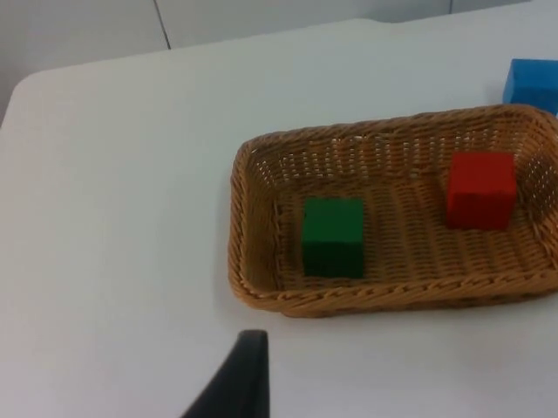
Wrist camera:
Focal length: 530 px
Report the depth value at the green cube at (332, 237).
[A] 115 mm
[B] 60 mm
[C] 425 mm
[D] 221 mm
[C]
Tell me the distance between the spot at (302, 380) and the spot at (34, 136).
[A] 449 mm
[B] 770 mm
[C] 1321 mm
[A]
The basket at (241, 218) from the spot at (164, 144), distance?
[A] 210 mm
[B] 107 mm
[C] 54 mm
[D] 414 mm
[A]
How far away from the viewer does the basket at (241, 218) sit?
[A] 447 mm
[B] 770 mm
[A]
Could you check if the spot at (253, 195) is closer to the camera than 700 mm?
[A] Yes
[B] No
[A]
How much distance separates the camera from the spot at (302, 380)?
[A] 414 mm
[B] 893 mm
[A]
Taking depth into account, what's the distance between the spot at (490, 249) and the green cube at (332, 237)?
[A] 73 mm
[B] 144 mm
[B]
